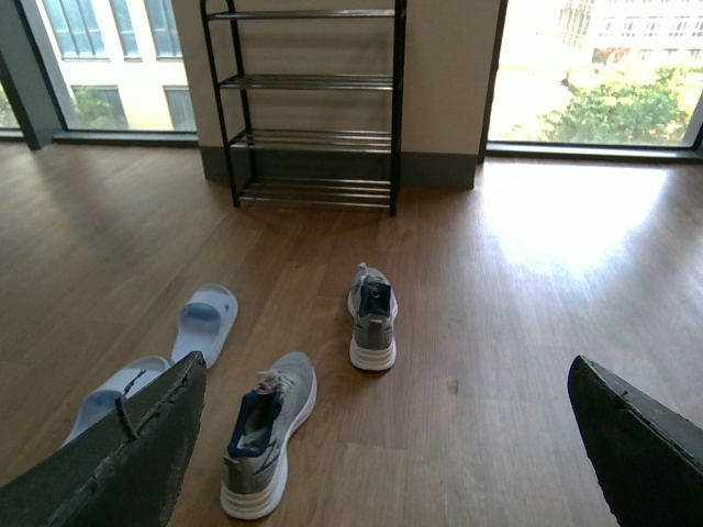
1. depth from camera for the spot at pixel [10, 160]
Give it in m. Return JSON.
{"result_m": 1.858}
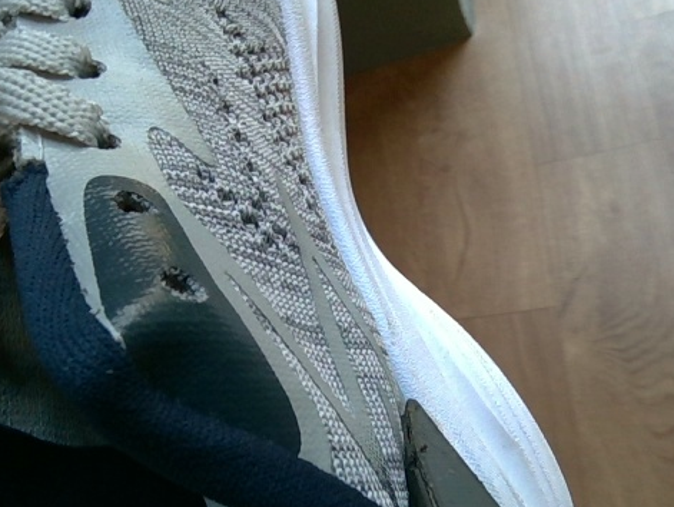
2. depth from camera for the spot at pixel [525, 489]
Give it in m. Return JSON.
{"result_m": 0.121}
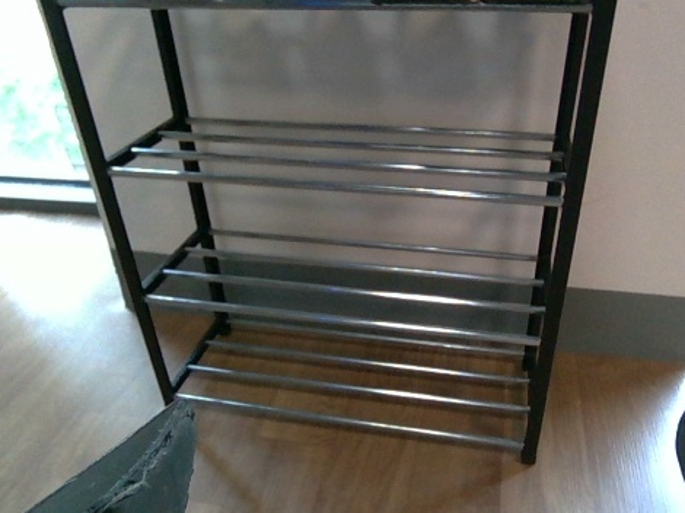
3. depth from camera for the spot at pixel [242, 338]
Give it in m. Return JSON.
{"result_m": 0.962}
